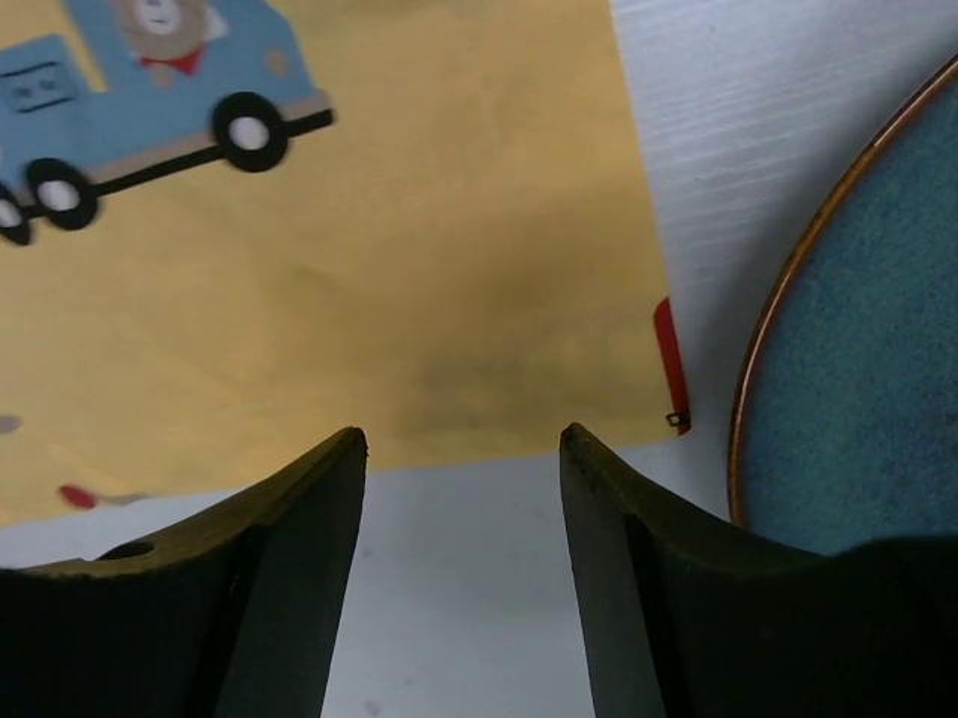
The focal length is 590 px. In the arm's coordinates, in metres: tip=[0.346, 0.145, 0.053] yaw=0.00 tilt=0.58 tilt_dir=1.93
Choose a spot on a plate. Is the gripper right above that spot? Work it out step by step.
Plate: at (843, 462)
Going straight down, the gripper lands at: (482, 403)
Offset right in the image ≈ 0.092 m
Offset up in the image ≈ -0.003 m
Image right, in the arm's axes = (cos(yaw), sin(yaw)) = (cos(0.00), sin(0.00)) = (1.000, 0.000)
Image up, in the arm's axes = (-sin(yaw), cos(yaw)) = (0.000, 1.000)
Move = offset right × image right + offset up × image up = 0.092 × (1.000, 0.000) + (-0.003) × (0.000, 1.000) = (0.092, -0.003) m
New position = tip + move = (0.346, 0.145) + (0.092, -0.003) = (0.438, 0.142) m
Length of the move = √(0.092² + (-0.003)²) = 0.092 m
Lined up (within 0.02 m)? 0.092 ≥ 0.02, so no
